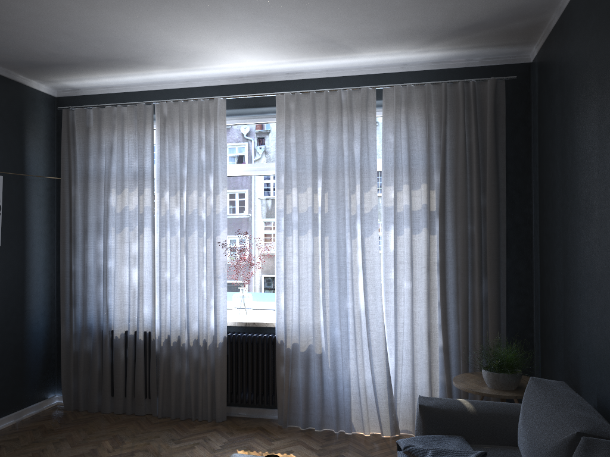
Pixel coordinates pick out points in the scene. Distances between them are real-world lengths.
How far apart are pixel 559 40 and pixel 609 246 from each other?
1.56 m

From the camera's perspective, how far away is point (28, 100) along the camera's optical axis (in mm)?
4738

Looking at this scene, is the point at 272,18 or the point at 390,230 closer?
the point at 272,18

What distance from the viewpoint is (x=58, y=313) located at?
506 cm

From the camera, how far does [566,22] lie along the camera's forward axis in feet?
10.5

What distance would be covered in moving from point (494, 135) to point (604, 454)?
270 cm

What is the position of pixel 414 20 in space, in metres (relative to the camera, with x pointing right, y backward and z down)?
(0.73, -3.51, -1.44)

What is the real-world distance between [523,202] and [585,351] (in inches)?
63.1

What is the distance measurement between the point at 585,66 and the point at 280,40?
2.03m

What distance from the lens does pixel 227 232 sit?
179 inches

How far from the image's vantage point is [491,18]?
11.4ft

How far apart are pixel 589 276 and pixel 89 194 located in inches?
161

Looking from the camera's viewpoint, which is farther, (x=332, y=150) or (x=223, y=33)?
(x=332, y=150)

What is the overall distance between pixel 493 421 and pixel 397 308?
1369 millimetres

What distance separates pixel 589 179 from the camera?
9.16 ft

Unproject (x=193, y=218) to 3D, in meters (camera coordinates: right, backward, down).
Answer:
(-0.97, -4.58, -0.16)

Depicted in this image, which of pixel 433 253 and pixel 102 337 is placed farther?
pixel 102 337

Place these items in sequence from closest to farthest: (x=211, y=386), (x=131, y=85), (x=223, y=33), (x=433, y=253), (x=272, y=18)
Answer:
(x=272, y=18) → (x=223, y=33) → (x=433, y=253) → (x=211, y=386) → (x=131, y=85)

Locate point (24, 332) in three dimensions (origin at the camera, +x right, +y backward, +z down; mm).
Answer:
(-2478, -4670, 850)

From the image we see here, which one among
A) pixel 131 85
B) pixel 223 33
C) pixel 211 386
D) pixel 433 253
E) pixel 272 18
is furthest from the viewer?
pixel 131 85

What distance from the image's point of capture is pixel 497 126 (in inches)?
160

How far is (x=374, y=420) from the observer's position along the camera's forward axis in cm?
422

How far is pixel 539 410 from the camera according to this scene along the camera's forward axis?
248 cm
